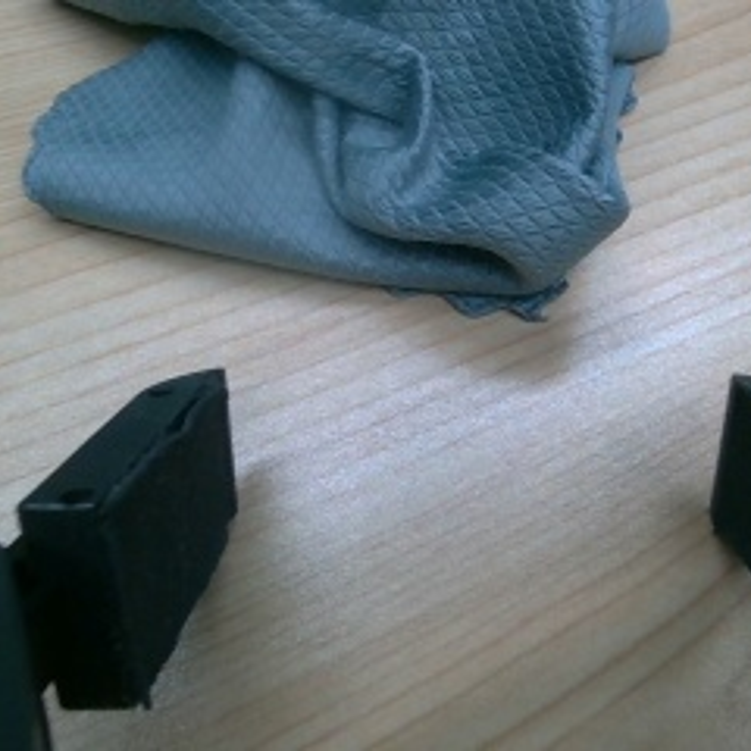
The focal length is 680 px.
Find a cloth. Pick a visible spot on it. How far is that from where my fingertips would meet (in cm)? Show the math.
Where the fingertips would meet: pixel (468, 421), depth ≈ 11.4 cm
Cloth: pixel (373, 142), depth ≈ 12.6 cm
Ahead = object depth − fingertip depth = 12.6 − 11.4 = 1.2 cm
Right of the fingertips ≈ -1.6 cm
Down from the fingertips ≈ -5.1 cm
Straight-line distance = √(ahead² + right² + down²) = √(1.2² + (-1.6)² + (-5.1)²) = 5.5 cm
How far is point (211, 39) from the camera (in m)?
0.14
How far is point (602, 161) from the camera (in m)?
0.11
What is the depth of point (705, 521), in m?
0.10
